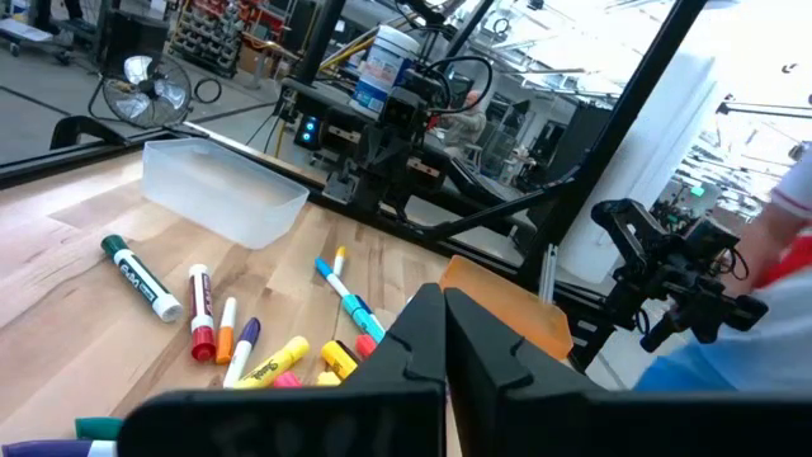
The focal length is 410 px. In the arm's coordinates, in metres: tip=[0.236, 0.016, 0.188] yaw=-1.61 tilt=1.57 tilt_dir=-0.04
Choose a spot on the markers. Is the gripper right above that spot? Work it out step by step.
Markers: at (229, 331)
Going straight down, the gripper lands: below the picture
Error right in the picture ≈ -0.094 m
Error up in the picture ≈ 0.217 m
Picture right, in the arm's axes = (cos(yaw), sin(yaw)) = (cos(-1.61), sin(-1.61)) = (-0.039, -0.999)
Picture up, in the arm's axes = (-sin(yaw), cos(yaw)) = (0.999, -0.039)
Move = error right × picture right + error up × picture up = -0.094 × (-0.039, -0.999) + 0.217 × (0.999, -0.039) = (0.220, 0.085) m
New position = tip + move = (0.236, 0.016) + (0.220, 0.085) = (0.456, 0.101) m
Distance to move = √(0.220² + 0.085²) = 0.236 m
Lined up (within 0.02 m)? 0.236 ≥ 0.02, so no
